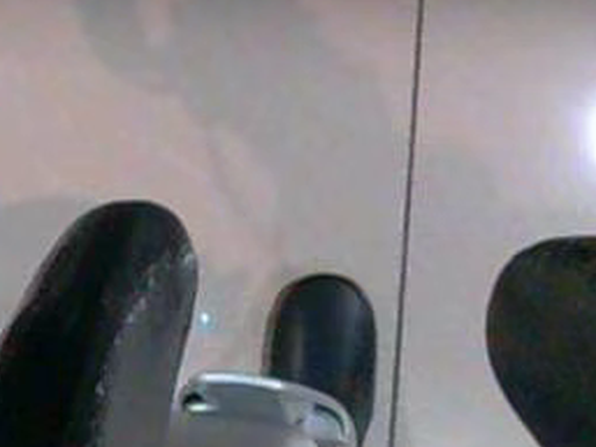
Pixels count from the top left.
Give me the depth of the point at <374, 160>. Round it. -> 25 in
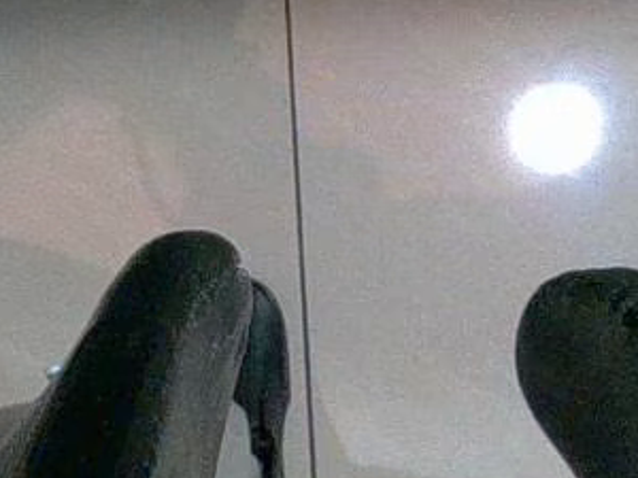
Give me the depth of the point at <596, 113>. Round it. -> 26 in
